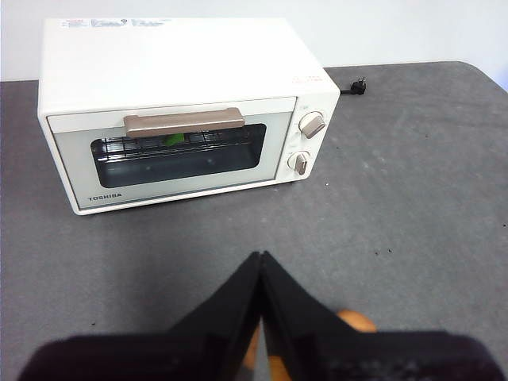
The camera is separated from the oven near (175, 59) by 46.8 centimeters.
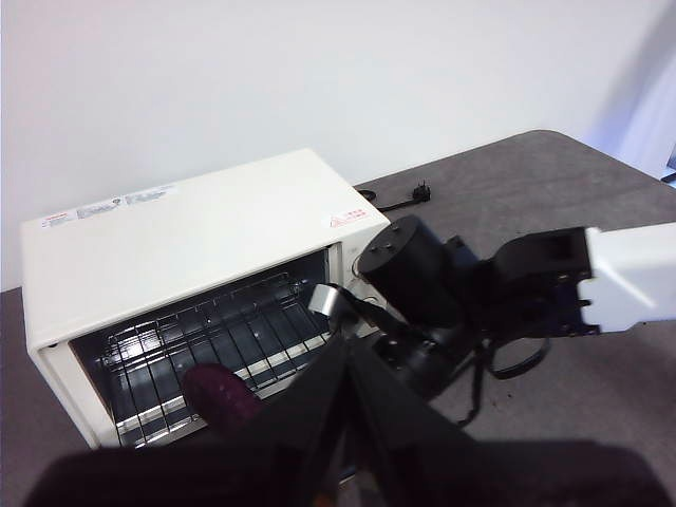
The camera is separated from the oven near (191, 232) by 51.5 centimeters.
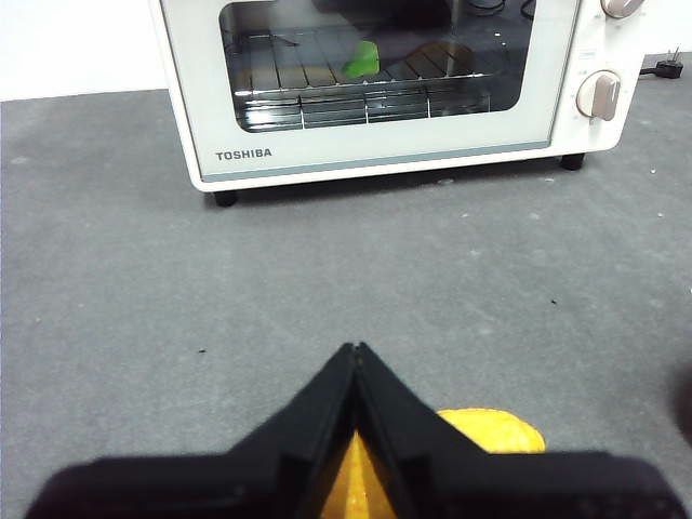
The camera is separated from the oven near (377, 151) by 40.0 centimeters.
